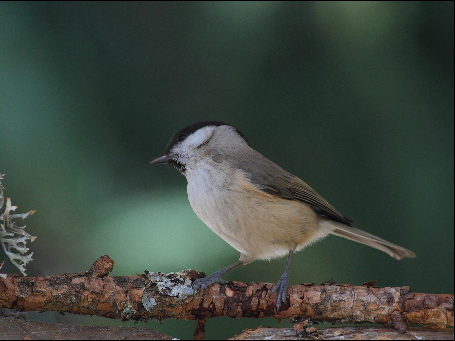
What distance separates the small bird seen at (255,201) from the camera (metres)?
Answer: I'd estimate 0.228m.
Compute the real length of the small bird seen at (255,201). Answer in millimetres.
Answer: About 112mm.
